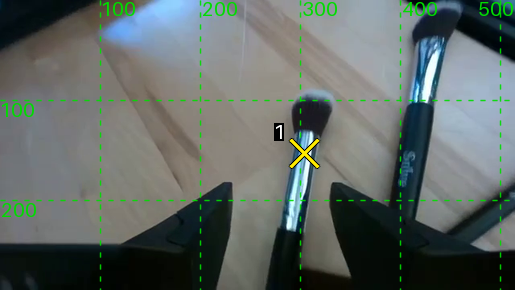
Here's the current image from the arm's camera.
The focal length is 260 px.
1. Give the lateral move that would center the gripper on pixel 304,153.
Should be 1.2 centimeters to the right.
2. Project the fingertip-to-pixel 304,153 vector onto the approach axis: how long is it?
2.3 centimeters more.
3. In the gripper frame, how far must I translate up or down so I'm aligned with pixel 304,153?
Target offset 0.9 centimeters up.
